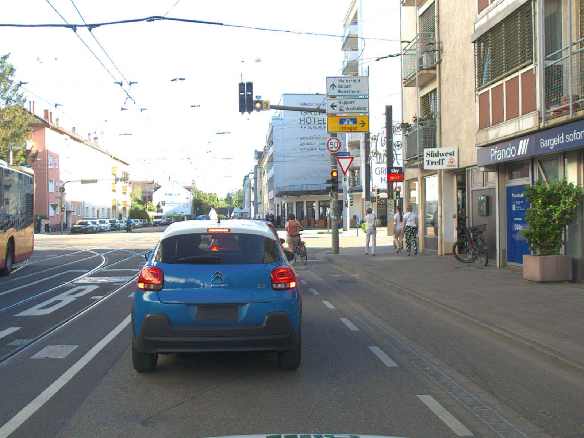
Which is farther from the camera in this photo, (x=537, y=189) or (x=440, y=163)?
(x=440, y=163)

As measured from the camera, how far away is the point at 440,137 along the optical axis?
1909 centimetres

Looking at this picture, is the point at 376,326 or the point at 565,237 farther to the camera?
the point at 565,237

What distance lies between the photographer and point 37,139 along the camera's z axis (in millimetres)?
67905

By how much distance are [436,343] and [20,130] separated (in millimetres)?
70097

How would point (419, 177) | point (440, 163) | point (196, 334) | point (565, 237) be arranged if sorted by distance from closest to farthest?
point (196, 334), point (565, 237), point (440, 163), point (419, 177)

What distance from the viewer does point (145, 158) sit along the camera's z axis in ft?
133

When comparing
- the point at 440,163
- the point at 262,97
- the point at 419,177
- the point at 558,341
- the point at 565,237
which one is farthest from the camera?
the point at 262,97

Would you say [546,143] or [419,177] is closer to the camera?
[546,143]

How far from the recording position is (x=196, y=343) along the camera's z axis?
5.44 meters

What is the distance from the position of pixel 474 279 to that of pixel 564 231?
1.96 metres

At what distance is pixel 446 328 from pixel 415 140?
1264cm

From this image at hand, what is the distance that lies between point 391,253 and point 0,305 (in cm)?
1330

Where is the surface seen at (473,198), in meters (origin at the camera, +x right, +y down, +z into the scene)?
(5.16, -0.57, 16.90)

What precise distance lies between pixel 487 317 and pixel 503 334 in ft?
2.64

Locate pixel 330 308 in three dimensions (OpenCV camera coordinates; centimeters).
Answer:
(66, 147, 1019)

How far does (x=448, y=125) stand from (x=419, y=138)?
1.15 metres

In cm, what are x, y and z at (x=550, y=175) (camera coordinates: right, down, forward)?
(559, -90, 1280)

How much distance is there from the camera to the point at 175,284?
18.2ft

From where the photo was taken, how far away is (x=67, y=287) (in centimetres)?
1280

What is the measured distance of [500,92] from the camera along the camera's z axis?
13.7 metres

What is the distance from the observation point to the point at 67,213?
75076 mm

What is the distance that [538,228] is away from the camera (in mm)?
11630
